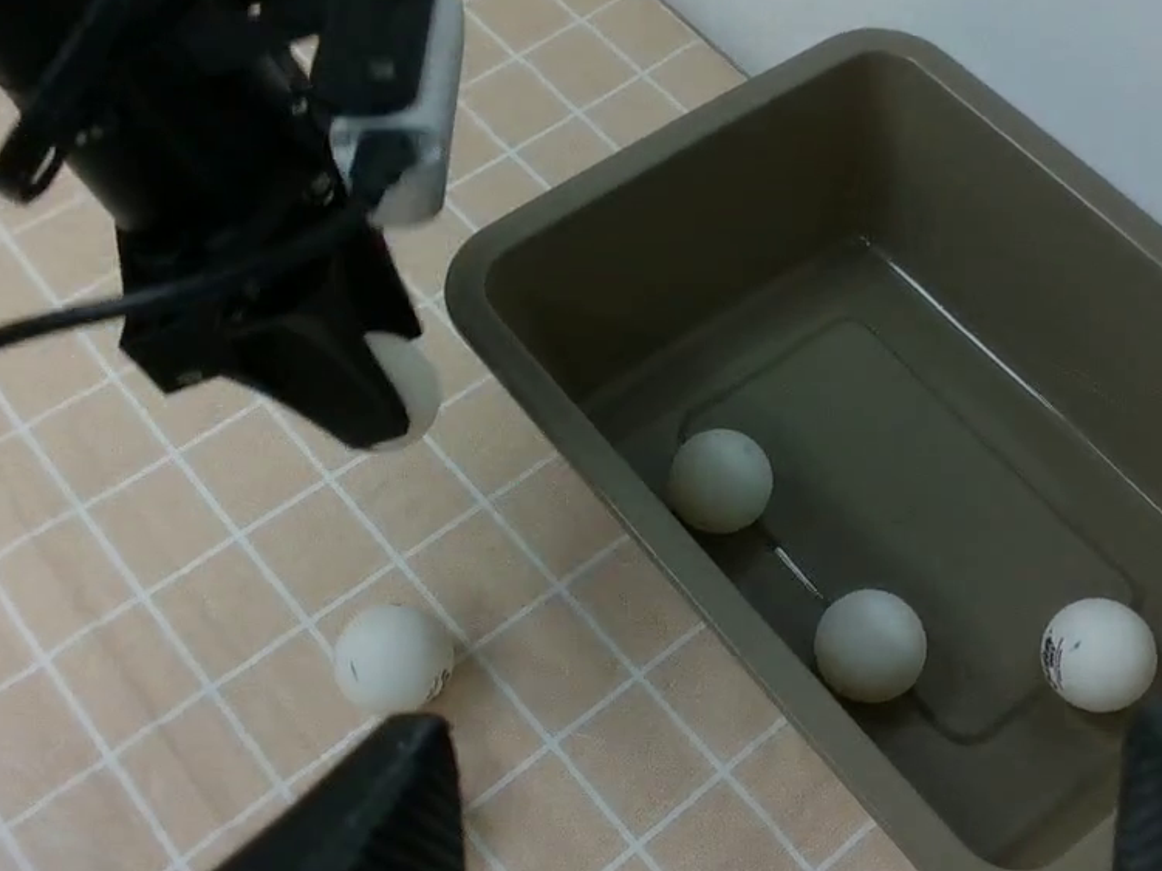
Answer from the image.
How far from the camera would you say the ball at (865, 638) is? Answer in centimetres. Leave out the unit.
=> 48.6
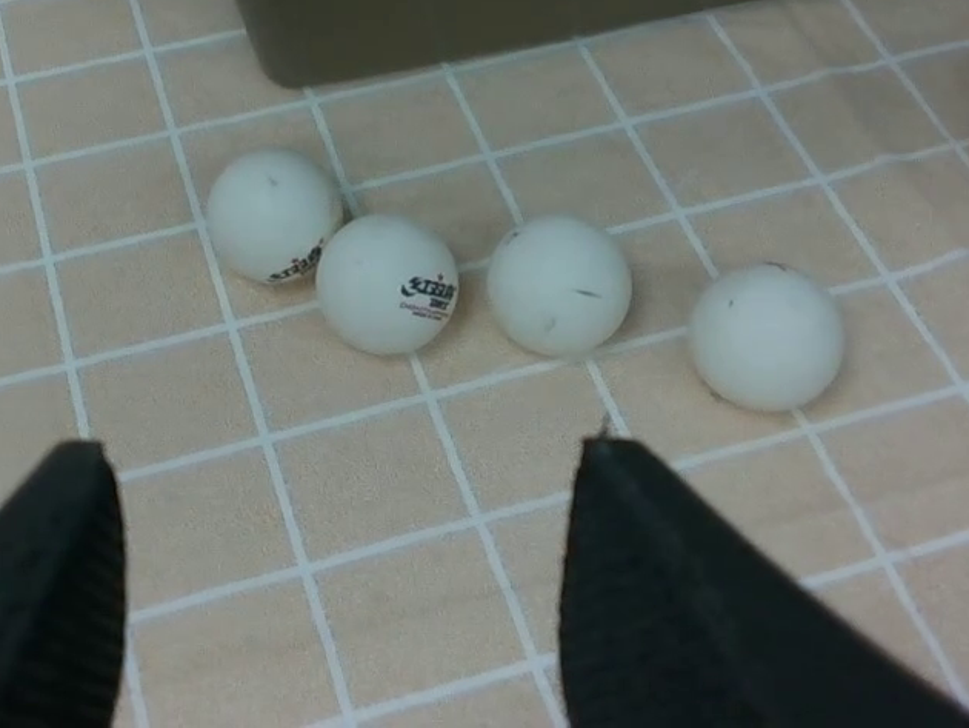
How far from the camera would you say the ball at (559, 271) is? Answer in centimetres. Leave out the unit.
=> 37.3
